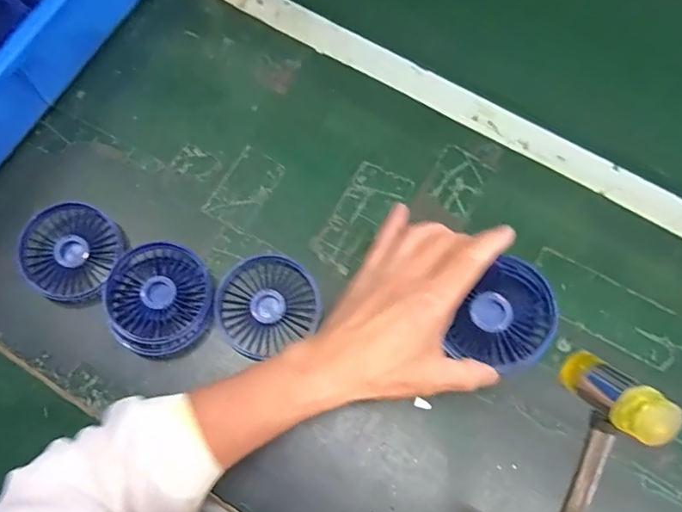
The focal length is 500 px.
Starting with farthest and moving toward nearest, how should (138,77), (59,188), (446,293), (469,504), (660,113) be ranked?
1. (660,113)
2. (138,77)
3. (59,188)
4. (469,504)
5. (446,293)

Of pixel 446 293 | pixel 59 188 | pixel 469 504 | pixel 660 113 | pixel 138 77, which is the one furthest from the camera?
pixel 660 113

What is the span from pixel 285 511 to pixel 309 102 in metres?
0.36

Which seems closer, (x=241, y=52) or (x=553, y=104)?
(x=241, y=52)

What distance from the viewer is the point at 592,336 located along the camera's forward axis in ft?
1.45

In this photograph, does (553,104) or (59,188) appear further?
(553,104)

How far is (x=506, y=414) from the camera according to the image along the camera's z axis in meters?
0.41

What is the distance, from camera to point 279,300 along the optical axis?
423mm

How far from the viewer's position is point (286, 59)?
0.51 m

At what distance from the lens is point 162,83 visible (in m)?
0.49

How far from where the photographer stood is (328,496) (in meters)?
0.38

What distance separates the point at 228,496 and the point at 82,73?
420mm

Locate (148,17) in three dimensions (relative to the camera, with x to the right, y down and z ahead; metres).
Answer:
(-0.194, -0.234, 0.516)

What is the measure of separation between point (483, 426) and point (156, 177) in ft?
1.18

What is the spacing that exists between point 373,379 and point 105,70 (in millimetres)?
401

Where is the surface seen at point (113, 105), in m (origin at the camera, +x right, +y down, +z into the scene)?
(-0.222, -0.144, 0.487)

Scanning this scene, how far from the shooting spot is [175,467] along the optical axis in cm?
29.8

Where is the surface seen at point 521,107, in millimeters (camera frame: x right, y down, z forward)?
(297, -242, 934)

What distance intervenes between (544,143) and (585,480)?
328 millimetres

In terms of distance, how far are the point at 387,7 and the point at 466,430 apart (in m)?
0.76

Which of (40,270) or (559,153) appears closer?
(40,270)

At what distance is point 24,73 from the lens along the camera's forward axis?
16.41 inches

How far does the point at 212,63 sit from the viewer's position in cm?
50.5
